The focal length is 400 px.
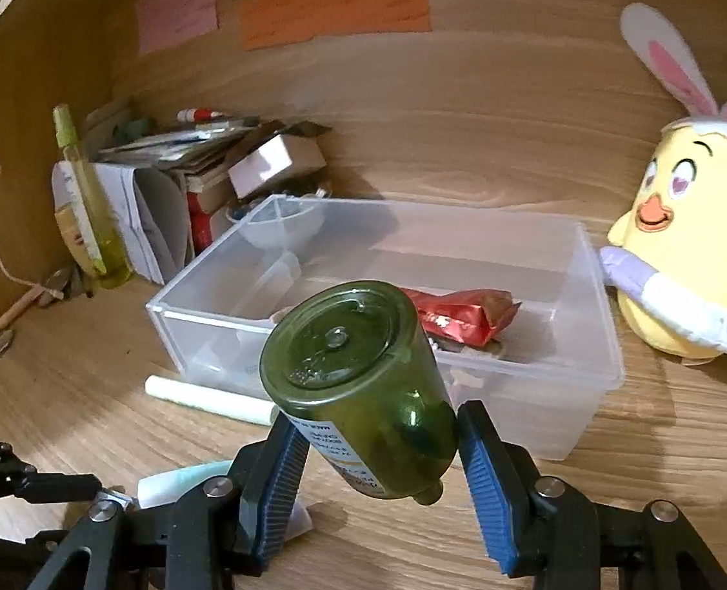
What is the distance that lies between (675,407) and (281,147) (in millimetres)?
384

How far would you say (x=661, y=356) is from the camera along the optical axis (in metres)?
0.239

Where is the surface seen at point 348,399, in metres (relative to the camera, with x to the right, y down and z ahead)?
(-0.003, 0.021, 0.077)

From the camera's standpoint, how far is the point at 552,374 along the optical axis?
0.153 m

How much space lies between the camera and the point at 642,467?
17.3 cm

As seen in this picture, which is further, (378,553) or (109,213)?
(109,213)

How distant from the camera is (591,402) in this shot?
15.6 centimetres

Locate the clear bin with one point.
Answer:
(549, 402)

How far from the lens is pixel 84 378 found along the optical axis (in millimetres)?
279

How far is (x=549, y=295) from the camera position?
0.986 ft

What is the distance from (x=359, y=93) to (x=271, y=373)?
1.127 feet

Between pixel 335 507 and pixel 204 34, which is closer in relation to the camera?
pixel 335 507

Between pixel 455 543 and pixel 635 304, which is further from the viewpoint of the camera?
pixel 635 304

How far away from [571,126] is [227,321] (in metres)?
0.317

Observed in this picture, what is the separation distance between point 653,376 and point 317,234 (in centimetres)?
29.5

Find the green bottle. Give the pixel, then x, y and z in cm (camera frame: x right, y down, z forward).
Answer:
(362, 395), at (0.0, 2.0, 7.7)

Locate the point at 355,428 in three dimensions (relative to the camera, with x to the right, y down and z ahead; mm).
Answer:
(-2, 28, 81)

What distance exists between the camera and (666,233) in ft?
0.647

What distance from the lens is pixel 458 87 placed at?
318 millimetres
